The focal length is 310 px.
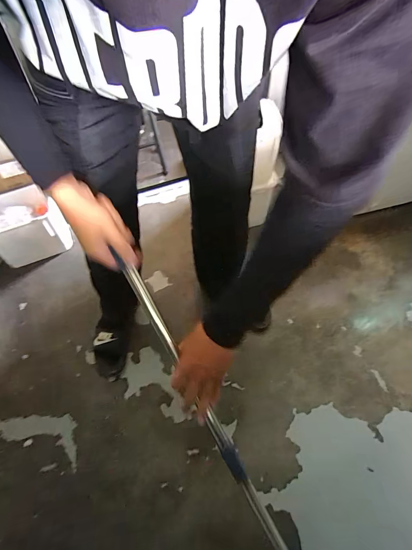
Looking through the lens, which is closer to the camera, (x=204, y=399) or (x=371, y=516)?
(x=204, y=399)

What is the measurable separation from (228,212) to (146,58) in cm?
43.2

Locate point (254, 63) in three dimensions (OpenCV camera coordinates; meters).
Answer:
(0.040, -0.177, 0.278)

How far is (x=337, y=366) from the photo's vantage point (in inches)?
39.02

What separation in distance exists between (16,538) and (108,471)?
0.272m

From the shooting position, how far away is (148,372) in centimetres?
97.7

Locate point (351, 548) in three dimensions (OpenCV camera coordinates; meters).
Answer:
(0.356, 0.671, 0.721)

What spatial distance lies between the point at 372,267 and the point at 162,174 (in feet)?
3.642

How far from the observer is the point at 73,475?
2.665ft

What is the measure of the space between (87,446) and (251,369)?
0.551m

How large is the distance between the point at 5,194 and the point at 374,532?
1.568m

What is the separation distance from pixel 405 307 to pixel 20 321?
1.409 meters

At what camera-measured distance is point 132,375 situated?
0.969m

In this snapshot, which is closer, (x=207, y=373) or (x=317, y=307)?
(x=207, y=373)

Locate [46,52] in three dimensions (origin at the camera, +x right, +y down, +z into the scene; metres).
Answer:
(-0.141, -0.195, 0.283)

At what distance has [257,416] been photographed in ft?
2.957

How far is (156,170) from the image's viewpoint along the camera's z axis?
1660 mm

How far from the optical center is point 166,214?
4.570 ft

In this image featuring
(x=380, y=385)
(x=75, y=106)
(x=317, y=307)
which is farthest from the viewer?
(x=317, y=307)

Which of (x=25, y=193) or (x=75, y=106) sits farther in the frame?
(x=25, y=193)

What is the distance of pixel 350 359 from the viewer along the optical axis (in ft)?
3.306

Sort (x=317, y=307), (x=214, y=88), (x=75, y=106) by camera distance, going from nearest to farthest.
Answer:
(x=214, y=88)
(x=75, y=106)
(x=317, y=307)

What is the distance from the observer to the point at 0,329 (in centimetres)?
108.9
